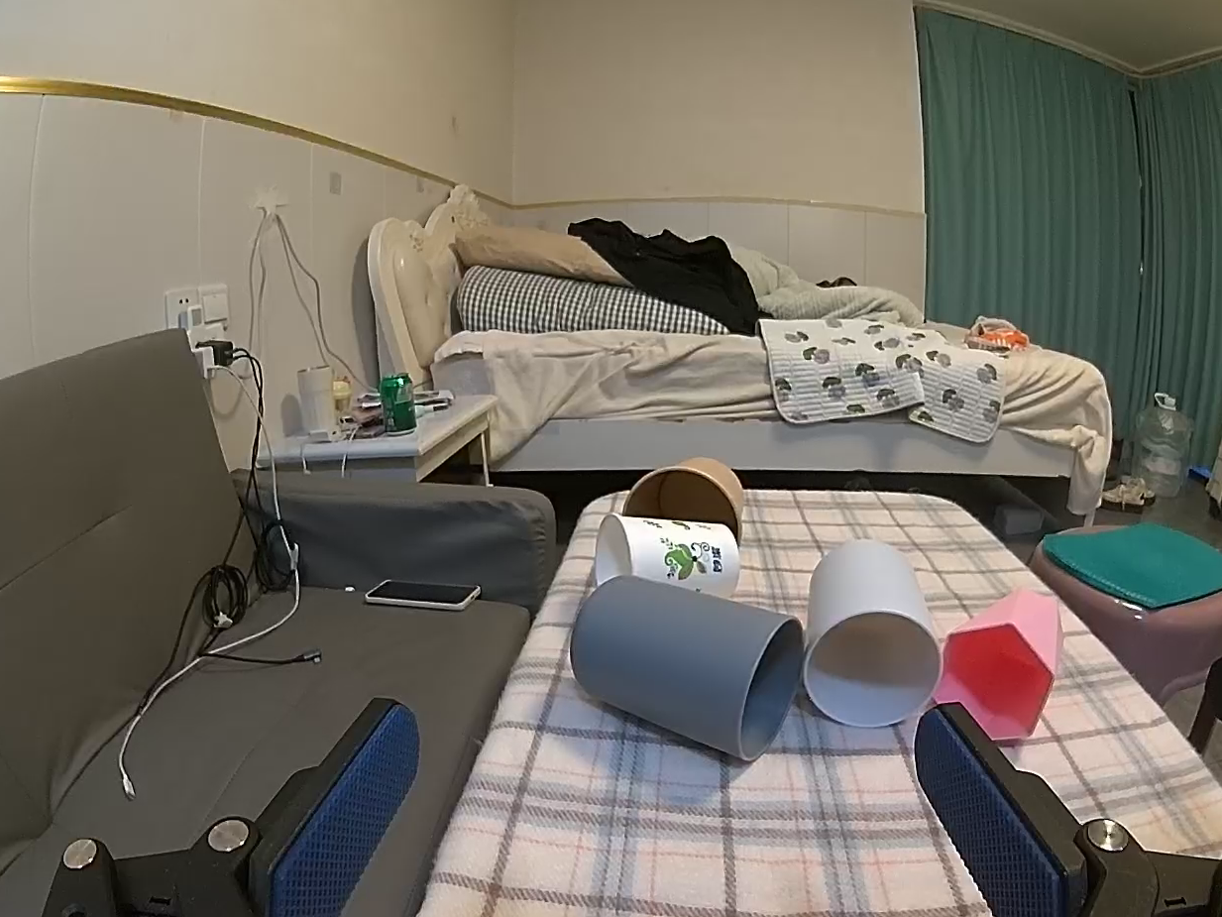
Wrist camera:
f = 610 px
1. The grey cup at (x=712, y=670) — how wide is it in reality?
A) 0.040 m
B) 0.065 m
B) 0.065 m
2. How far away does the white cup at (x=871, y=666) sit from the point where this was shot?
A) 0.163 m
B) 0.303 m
B) 0.303 m
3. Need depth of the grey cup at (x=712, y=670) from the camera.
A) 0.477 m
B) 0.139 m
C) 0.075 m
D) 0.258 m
D) 0.258 m
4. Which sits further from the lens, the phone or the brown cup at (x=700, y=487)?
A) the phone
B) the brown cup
A) the phone
